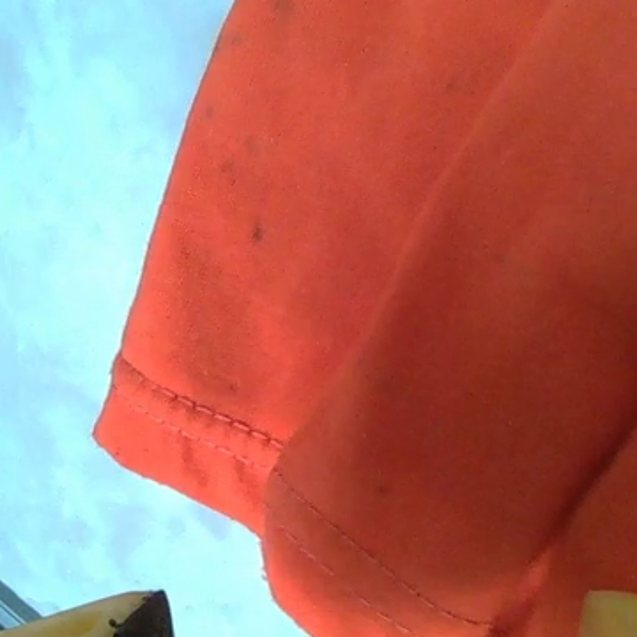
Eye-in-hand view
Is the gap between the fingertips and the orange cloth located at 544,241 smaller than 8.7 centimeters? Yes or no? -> yes
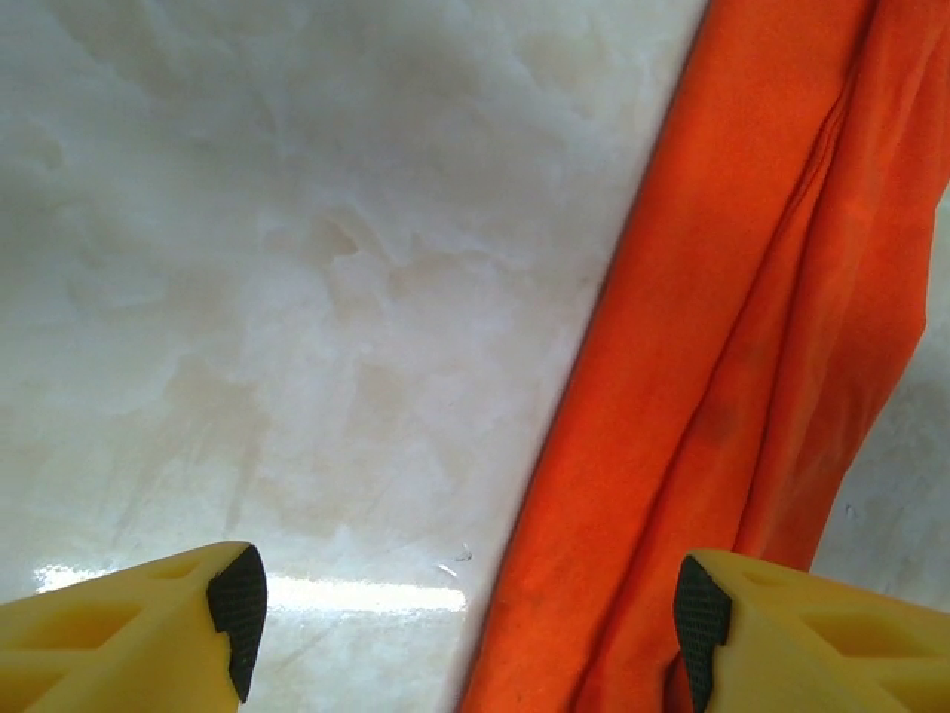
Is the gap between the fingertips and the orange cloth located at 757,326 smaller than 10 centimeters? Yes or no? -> no
